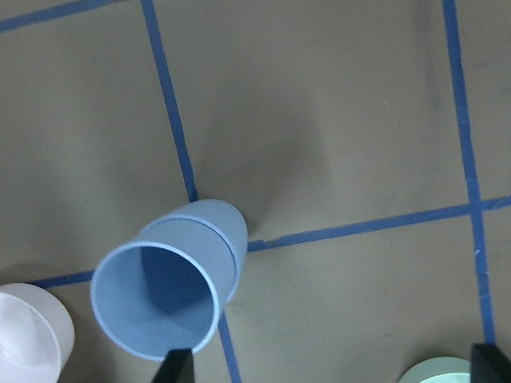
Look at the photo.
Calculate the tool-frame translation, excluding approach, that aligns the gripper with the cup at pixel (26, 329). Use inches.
To line the gripper up with the cup at pixel (26, 329) in its own frame, it should move 11.1 inches left and 4.4 inches down.

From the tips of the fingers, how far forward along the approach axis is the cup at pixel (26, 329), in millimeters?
The along-axis distance from the fingertips to the cup at pixel (26, 329) works out to 281 millimeters.

